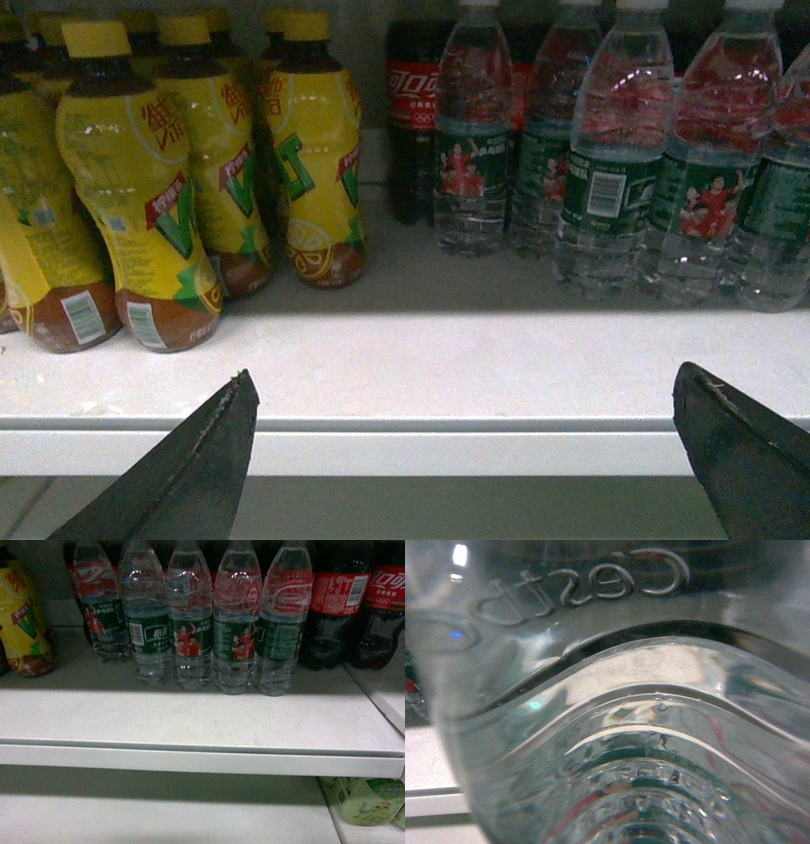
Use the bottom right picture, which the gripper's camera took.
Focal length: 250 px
Q1. Please verify whether the lens is less than 600 millimetres from the surface at [415, 768]. True or false?
A1. true

Q2. Now find how far the surface at [456, 765] is from the surface at [419, 764]. Use mm.
A2. 145 millimetres

Q3. What is the direct line distance between the surface at [425, 775] and the surface at [435, 779], in mm?
A3. 19 millimetres

Q4. Estimate the real-world distance between the surface at [413, 797] and the surface at [415, 768]. Use mm.
A4. 48 millimetres

Q5. Please tell me whether the surface at [419, 764] or the surface at [456, 765] is farther from the camera.
A5. the surface at [419, 764]

